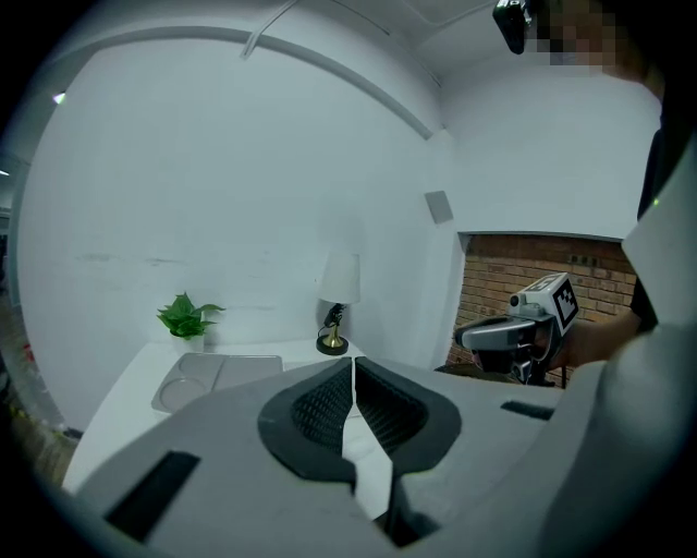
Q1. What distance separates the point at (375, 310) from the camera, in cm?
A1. I'd say 87.5 cm.

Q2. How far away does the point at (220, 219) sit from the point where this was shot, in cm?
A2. 45.2 cm from the camera.

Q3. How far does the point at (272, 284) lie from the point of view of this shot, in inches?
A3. 22.8 in or so.

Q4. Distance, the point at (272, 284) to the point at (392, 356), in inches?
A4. Straight line: 34.7 in.

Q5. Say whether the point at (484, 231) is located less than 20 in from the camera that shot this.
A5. No

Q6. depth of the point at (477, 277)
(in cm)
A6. Looks like 101.0 cm.

